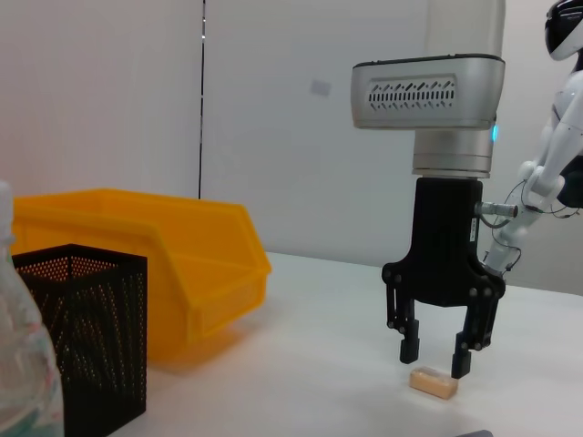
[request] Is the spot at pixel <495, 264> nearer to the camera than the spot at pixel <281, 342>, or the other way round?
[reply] the spot at pixel <281, 342>
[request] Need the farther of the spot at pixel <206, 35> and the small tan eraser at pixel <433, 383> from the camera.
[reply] the spot at pixel <206, 35>
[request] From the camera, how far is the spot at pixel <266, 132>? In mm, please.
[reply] ~866 mm
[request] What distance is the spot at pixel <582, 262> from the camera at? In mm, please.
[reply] ~2301 mm
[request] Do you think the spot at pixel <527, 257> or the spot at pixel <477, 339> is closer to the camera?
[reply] the spot at pixel <477, 339>
